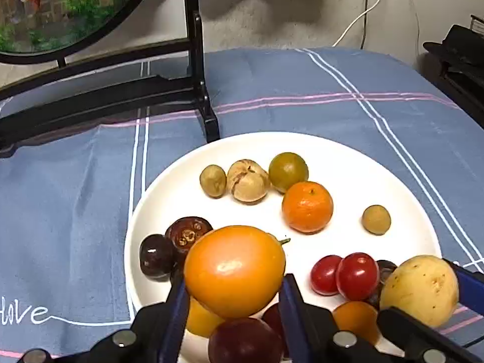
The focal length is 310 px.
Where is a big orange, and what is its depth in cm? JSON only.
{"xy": [234, 268], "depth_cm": 10.1}
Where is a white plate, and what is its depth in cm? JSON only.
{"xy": [356, 182], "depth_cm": 28.5}
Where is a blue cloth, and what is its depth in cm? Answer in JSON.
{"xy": [15, 272], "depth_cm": 22.9}
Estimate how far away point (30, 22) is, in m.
0.252
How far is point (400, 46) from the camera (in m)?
0.994
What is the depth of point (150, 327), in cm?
8.5
